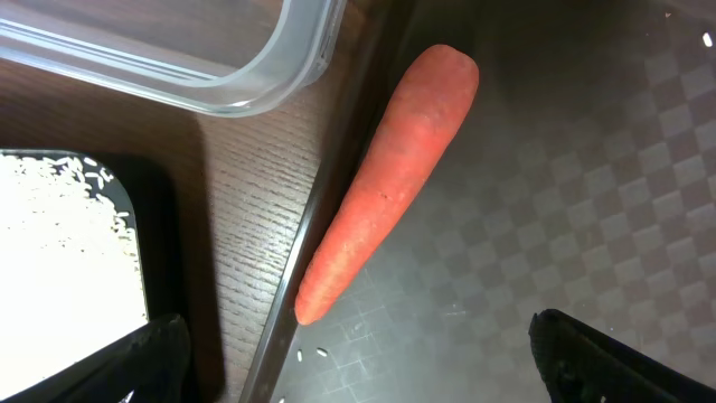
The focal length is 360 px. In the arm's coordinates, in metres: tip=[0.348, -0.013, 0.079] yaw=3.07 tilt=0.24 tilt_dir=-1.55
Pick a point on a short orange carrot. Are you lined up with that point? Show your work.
Short orange carrot: pixel (433, 95)
Where the gripper would land: (361, 248)
Gap right in the picture: about 0.026 m
Gap up in the picture: about 0.063 m
Picture right, in the arm's axes = (cos(yaw), sin(yaw)) = (cos(3.07), sin(3.07)) = (-0.997, 0.072)
Picture up, in the arm's axes = (-sin(yaw), cos(yaw)) = (-0.072, -0.997)
Move = gap right * picture right + gap up * picture up = 0.026 * (-0.997, 0.072) + 0.063 * (-0.072, -0.997) = (-0.030, -0.061) m
New position = tip + move = (0.348, -0.013) + (-0.030, -0.061) = (0.318, -0.074) m
Distance to move = sqrt((-0.030)^2 + (-0.061)^2) = 0.068 m
Lined up (within 0.02 m)? 0.068 >= 0.02, so no
